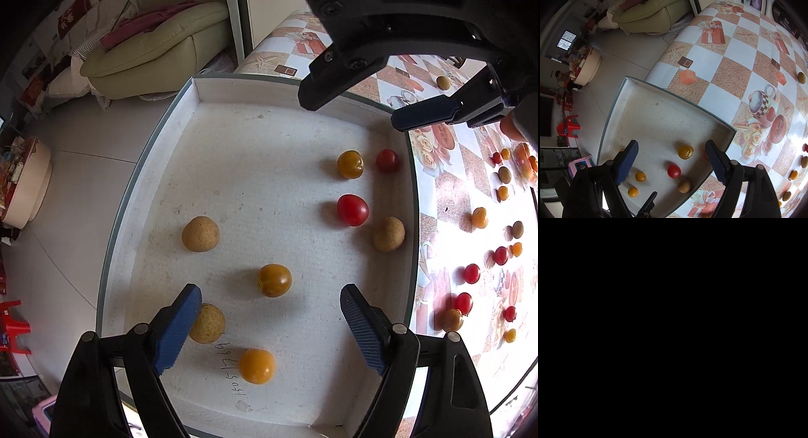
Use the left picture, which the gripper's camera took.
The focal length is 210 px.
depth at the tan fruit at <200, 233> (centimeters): 13
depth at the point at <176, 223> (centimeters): 15
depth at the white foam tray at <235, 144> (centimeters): 17
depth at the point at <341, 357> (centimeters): 13
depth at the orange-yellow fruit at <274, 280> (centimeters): 12
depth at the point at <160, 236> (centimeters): 15
